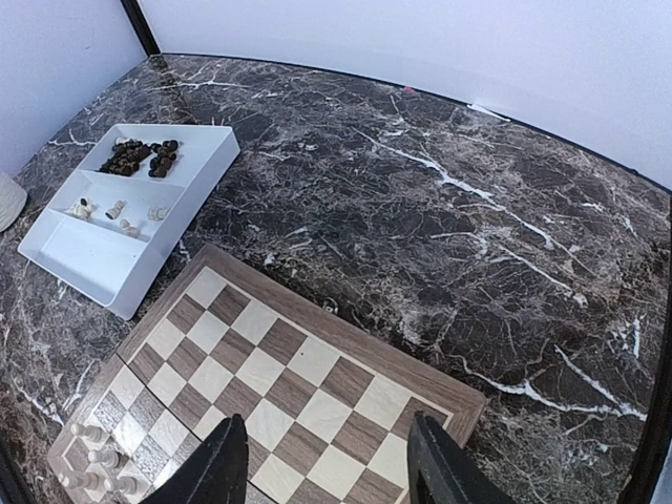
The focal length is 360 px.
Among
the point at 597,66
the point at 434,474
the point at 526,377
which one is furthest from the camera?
the point at 597,66

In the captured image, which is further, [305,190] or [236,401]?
[305,190]

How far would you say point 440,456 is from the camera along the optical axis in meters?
0.07

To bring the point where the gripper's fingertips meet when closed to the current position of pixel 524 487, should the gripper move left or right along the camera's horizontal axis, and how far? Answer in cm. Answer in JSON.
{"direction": "right", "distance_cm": 14.9}

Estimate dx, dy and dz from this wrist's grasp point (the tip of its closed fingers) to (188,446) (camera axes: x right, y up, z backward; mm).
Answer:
(-107, -98, -144)

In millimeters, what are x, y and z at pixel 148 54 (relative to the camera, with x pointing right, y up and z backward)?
(-489, 546, -804)

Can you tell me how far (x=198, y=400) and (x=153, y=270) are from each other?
160 mm

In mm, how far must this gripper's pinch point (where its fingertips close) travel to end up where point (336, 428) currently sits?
158

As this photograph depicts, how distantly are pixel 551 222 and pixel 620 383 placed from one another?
17.6 centimetres

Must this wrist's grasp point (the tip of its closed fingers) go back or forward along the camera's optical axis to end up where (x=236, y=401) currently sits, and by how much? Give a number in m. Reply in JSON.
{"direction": "forward", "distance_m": 0.160}

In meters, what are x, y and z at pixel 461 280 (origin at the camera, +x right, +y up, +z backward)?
(0.121, -0.025, -0.307)

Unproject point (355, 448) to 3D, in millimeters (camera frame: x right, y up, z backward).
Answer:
(20, -135, -223)

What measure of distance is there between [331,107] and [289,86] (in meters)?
0.10

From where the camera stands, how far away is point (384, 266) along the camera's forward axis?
1.077 feet

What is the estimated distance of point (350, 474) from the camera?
0.702 feet

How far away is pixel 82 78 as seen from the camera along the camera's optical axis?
27.07 inches

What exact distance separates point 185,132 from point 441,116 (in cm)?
35.3

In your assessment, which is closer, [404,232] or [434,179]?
[404,232]

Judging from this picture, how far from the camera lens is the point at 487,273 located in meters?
0.31

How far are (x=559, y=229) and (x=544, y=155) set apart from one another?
0.11 meters

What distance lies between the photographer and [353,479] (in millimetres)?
212

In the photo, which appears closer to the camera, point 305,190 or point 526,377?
point 526,377

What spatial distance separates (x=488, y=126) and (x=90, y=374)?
55.0cm

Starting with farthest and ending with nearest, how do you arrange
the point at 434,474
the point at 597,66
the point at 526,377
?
1. the point at 597,66
2. the point at 526,377
3. the point at 434,474

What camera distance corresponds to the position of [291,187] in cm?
40.2

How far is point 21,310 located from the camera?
1.230 feet

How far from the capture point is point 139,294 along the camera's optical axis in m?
0.34
